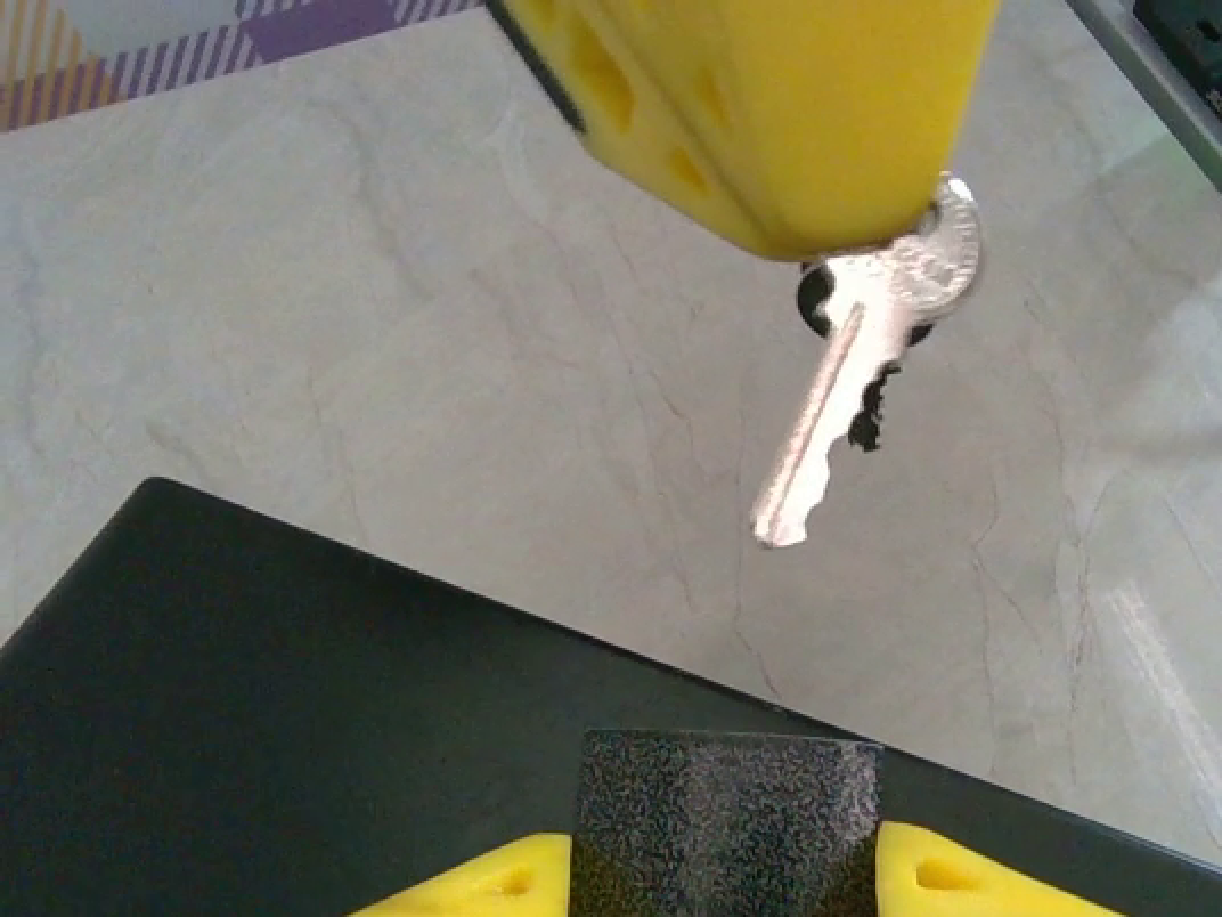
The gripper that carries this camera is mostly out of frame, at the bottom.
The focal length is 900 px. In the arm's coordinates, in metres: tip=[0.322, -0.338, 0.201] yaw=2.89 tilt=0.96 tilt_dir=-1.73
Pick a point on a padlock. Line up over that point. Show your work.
Padlock: pixel (726, 879)
Going straight down, the gripper lands at: (724, 889)
Gap right in the image ≈ 0.001 m
Gap up in the image ≈ -0.001 m
Image right, in the arm's axes = (cos(yaw), sin(yaw)) = (cos(2.89), sin(2.89)) = (-0.969, 0.249)
Image up, in the arm's axes = (-sin(yaw), cos(yaw)) = (-0.249, -0.969)
Move = gap right × image right + gap up × image up = 0.001 × (-0.969, 0.249) + (-0.001) × (-0.249, -0.969) = (-0.001, 0.001) m
Goal = tip + move = (0.322, -0.338) + (-0.001, 0.001) = (0.321, -0.337) m
Length of the move = √((-0.001)² + 0.001²) = 0.001 m
Lined up before the move (within 0.02 m)? 0.001 < 0.02, so yes
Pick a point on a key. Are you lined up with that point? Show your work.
Key: pixel (858, 400)
Going straight down, the gripper lands at: (724, 889)
Gap right in the image ≈ 0.017 m
Gap up in the image ≈ 0.035 m
Image right, in the arm's axes = (cos(yaw), sin(yaw)) = (cos(2.89), sin(2.89)) = (-0.969, 0.249)
Image up, in the arm's axes = (-sin(yaw), cos(yaw)) = (-0.249, -0.969)
Move = gap right × image right + gap up × image up = 0.017 × (-0.969, 0.249) + 0.035 × (-0.249, -0.969) = (-0.025, -0.030) m
Goal = tip + move = (0.322, -0.338) + (-0.025, -0.030) = (0.297, -0.368) m
Length of the move = √((-0.025)² + (-0.030)²) = 0.039 m
Lined up (within 0.02 m)? 0.039 ≥ 0.02, so no
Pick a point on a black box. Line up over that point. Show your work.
Black box: pixel (249, 756)
Going straight down, the gripper lands at: (724, 889)
Gap right in the image ≈ -0.060 m
Gap up in the image ≈ 0.018 m
Image right, in the arm's axes = (cos(yaw), sin(yaw)) = (cos(2.89), sin(2.89)) = (-0.969, 0.249)
Image up, in the arm's axes = (-sin(yaw), cos(yaw)) = (-0.249, -0.969)
Move = gap right × image right + gap up × image up = -0.060 × (-0.969, 0.249) + 0.018 × (-0.249, -0.969) = (0.054, -0.032) m
Goal = tip + move = (0.322, -0.338) + (0.054, -0.032) = (0.376, -0.370) m
Length of the move = √(0.054² + (-0.032)²) = 0.063 m
Lined up before the move (within 0.02 m)? 0.063 ≥ 0.02, so no
